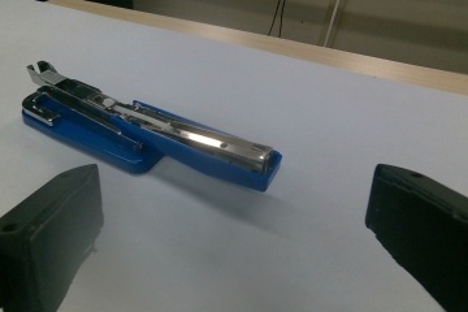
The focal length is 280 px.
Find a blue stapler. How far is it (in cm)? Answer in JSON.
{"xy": [128, 133], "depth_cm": 19.2}
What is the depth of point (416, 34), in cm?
115.5
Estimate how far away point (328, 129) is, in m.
0.231
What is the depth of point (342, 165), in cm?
20.2
